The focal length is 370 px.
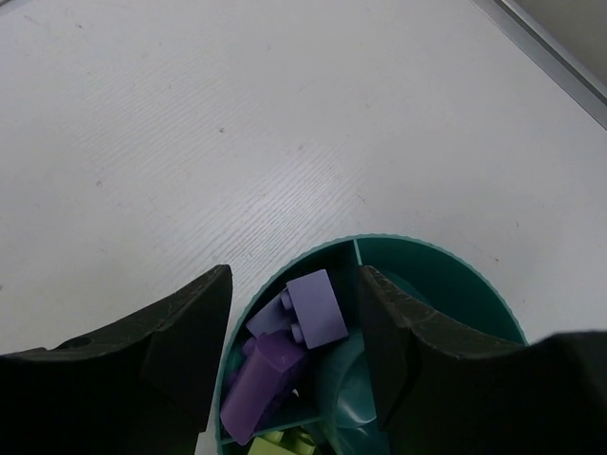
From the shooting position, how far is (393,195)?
0.287 meters

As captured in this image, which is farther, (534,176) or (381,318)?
(534,176)

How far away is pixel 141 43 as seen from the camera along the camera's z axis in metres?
0.281

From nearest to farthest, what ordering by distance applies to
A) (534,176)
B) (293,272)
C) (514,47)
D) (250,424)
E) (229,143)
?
(250,424) < (293,272) < (229,143) < (534,176) < (514,47)

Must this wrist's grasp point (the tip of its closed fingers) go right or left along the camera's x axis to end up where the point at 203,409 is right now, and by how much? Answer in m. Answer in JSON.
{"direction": "left", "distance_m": 0.025}

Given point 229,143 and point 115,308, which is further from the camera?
point 229,143

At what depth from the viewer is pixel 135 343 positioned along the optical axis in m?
0.073

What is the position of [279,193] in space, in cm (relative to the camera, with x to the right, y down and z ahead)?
(-2.0, -2.9, 27.2)

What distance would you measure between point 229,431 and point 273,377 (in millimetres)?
28

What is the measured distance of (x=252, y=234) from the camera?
262mm

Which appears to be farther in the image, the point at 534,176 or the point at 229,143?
the point at 534,176

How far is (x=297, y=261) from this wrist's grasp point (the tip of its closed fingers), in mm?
18

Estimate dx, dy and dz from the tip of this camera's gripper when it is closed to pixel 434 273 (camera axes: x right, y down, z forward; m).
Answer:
(0.076, 0.006, 0.053)

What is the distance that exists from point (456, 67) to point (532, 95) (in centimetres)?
7.5

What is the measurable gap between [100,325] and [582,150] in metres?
0.411

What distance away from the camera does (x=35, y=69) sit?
263 millimetres

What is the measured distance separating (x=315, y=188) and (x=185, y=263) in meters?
0.107

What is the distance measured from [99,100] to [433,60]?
27.3cm

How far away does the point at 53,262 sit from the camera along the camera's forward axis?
0.779 ft

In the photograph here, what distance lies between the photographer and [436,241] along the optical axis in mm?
284

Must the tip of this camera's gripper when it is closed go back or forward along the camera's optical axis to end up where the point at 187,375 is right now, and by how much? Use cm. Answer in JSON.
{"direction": "back", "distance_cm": 5.2}

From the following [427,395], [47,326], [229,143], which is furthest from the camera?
[229,143]

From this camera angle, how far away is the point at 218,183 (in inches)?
10.49

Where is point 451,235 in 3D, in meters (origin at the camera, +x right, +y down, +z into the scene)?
(0.113, 0.002, 0.287)

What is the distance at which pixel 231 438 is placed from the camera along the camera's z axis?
0.491 ft

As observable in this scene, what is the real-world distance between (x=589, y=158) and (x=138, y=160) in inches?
14.80

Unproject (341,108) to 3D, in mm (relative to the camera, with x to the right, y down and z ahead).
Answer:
(29, -99, 296)
